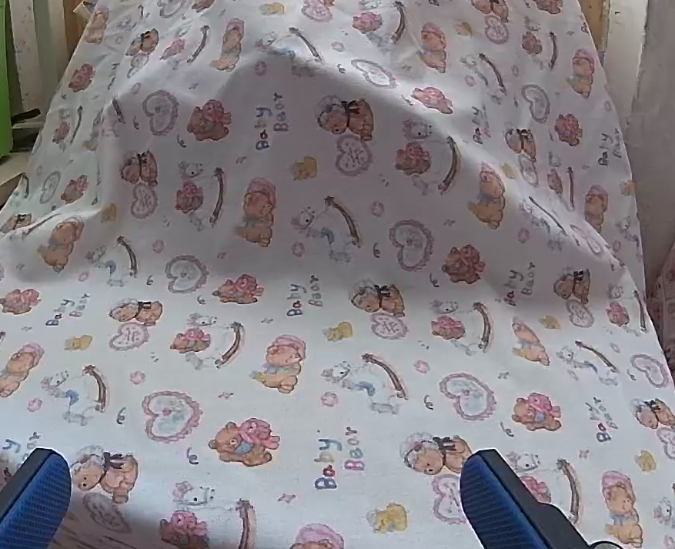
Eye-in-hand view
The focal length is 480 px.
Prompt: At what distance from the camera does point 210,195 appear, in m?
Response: 0.337 metres, roughly.

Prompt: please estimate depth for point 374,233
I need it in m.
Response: Looks like 0.337 metres.

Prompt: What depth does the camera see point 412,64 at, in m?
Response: Around 0.332 metres.

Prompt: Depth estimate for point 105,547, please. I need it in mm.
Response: Point 105,547 sits about 237 millimetres away.

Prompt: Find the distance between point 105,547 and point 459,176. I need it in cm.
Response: Close to 33.9 centimetres.

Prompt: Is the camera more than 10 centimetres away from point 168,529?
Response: Yes

